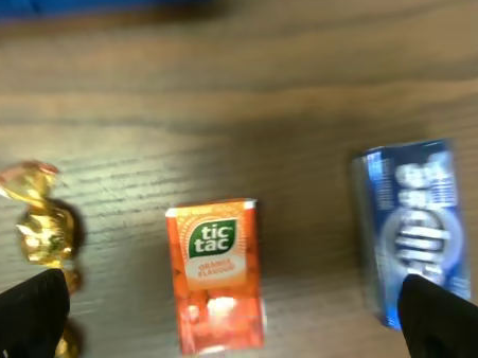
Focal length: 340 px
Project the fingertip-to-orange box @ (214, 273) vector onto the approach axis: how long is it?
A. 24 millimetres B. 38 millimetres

B

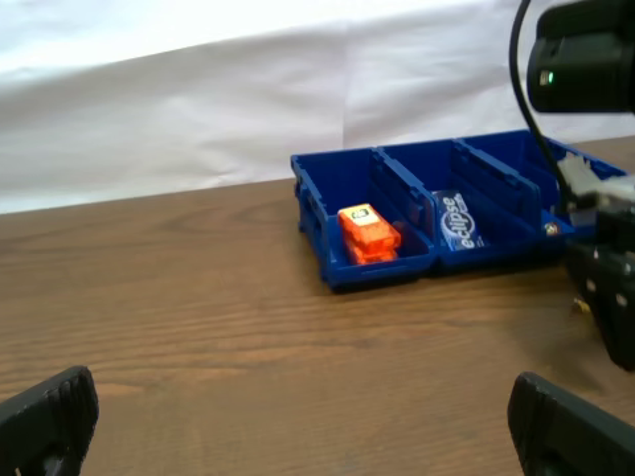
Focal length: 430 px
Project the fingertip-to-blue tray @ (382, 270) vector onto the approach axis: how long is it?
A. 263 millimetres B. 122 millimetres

A

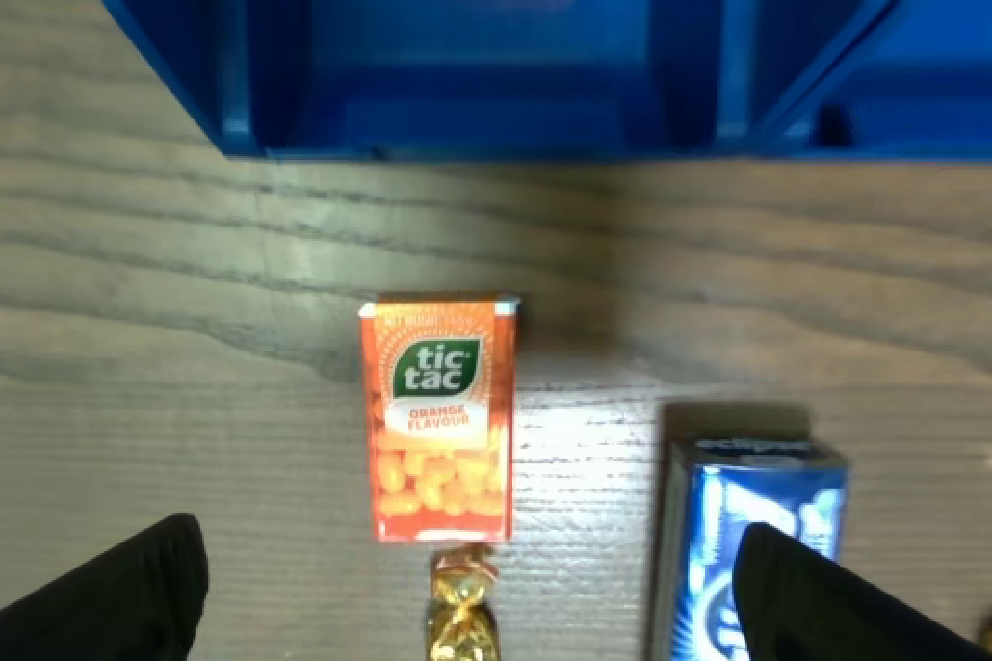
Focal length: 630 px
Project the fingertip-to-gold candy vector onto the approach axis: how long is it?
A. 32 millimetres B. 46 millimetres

B

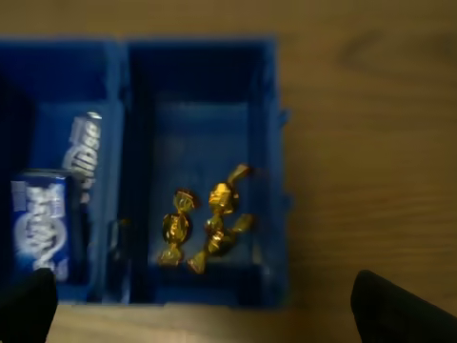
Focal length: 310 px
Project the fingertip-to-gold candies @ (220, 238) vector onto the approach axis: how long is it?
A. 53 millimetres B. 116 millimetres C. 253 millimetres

B

